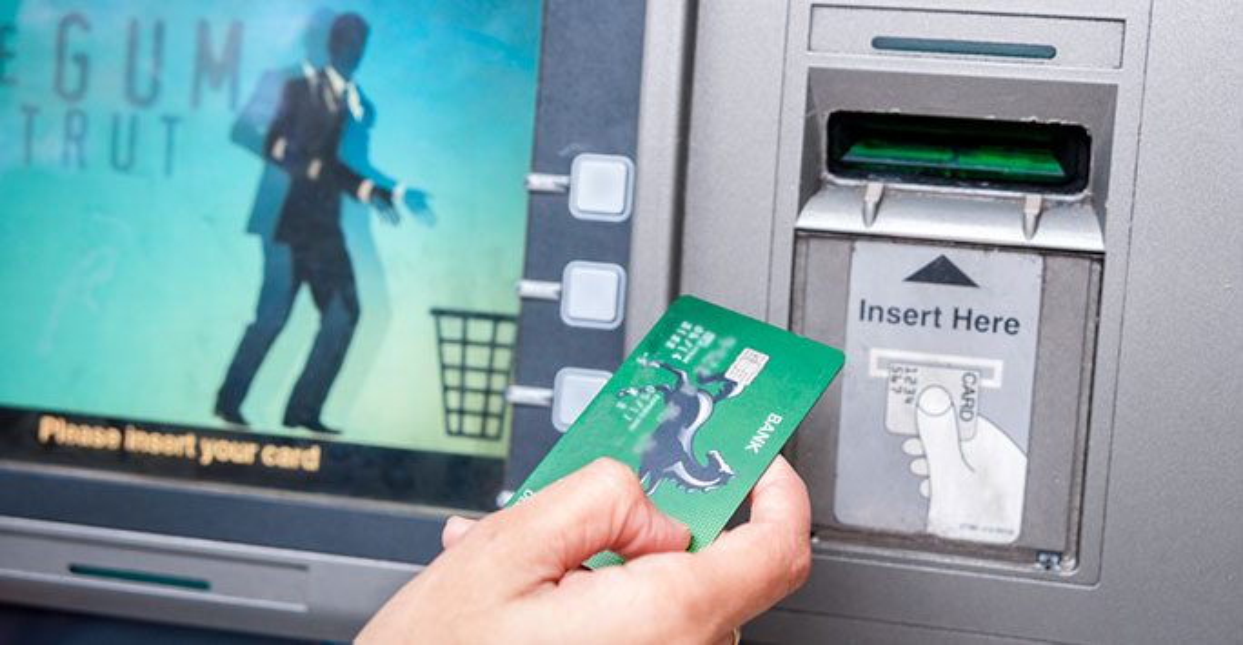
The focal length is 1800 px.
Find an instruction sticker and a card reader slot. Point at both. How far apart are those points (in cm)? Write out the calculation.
Instruction sticker: at (936, 391), depth ≈ 58.5 cm
Card reader slot: at (958, 151), depth ≈ 59.9 cm
Gap across the image ≈ 8.0 cm
Depth gap = 59.9 - 58.5 = 1.4 cm
Distance = sqrt(gap across the image^2 + depth gap^2) = sqrt(8.0^2 + 1.4^2) = 8.1 cm
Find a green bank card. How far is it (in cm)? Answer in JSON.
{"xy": [696, 413], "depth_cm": 54.4}
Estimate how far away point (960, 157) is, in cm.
59.7
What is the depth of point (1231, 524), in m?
0.574
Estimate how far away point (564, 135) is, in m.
0.605
